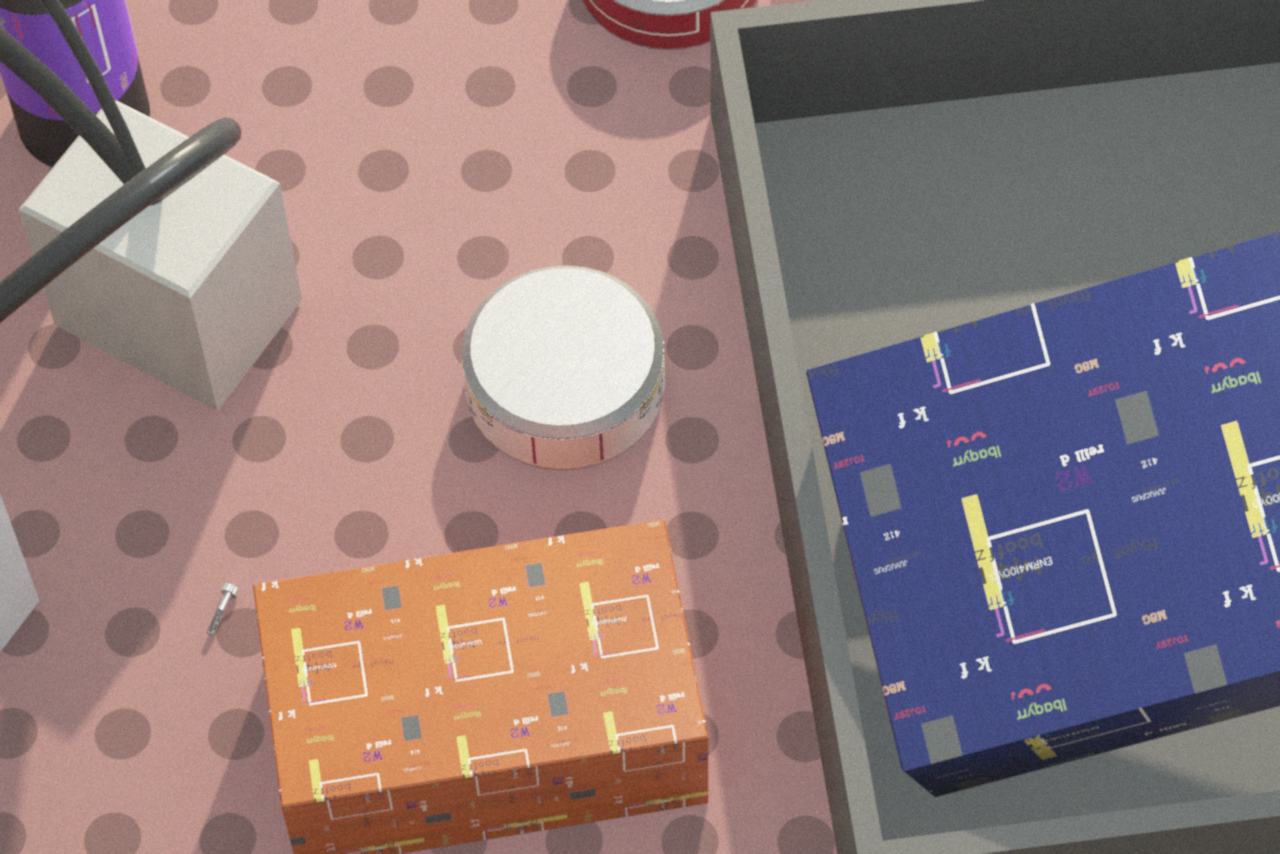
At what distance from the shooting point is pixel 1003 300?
147.8cm

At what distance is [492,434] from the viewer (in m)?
1.44

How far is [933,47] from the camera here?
4.905 ft

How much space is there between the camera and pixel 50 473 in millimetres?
1446

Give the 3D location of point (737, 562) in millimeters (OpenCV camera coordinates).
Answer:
(41, 56, 1419)

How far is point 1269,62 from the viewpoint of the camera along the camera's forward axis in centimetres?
153.8

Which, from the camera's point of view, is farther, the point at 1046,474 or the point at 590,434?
the point at 590,434

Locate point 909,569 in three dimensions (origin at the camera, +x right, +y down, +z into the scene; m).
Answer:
(0.103, 0.054, 1.301)

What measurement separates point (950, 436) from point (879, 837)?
15.6cm

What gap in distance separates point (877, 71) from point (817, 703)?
306mm

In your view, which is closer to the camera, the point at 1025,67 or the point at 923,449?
the point at 923,449

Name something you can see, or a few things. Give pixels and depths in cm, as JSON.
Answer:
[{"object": "bolt", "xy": [228, 594], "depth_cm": 141.0}, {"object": "box", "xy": [482, 693], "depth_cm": 132.1}]

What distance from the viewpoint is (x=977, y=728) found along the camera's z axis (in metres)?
1.28

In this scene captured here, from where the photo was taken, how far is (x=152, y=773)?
137.5cm

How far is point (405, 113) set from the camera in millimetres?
1537

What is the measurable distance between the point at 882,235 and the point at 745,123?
95 millimetres

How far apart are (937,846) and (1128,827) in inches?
2.83
